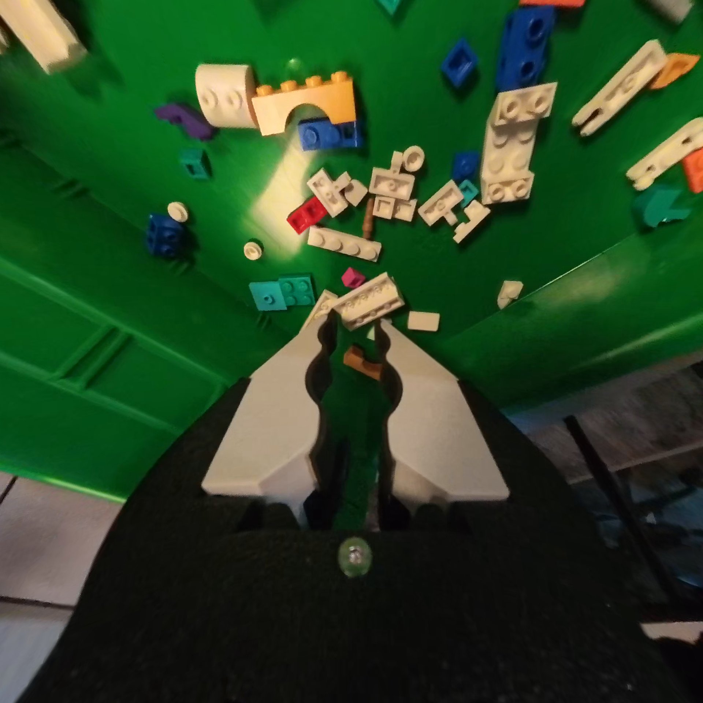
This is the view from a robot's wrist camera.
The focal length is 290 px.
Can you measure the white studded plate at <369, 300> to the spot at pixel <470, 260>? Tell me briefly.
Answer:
Somewhere around 5.0 centimetres.
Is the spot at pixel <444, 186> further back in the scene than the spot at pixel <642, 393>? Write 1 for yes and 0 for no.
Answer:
0
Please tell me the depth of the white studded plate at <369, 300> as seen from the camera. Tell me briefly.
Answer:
The white studded plate at <369, 300> sits about 14.8 centimetres away.
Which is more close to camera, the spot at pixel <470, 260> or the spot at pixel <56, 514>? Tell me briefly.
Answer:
It looks like the spot at pixel <470, 260> is nearer.
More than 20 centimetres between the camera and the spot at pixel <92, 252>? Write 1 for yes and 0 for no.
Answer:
0
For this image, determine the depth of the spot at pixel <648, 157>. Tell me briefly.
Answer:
Around 10.4 centimetres.
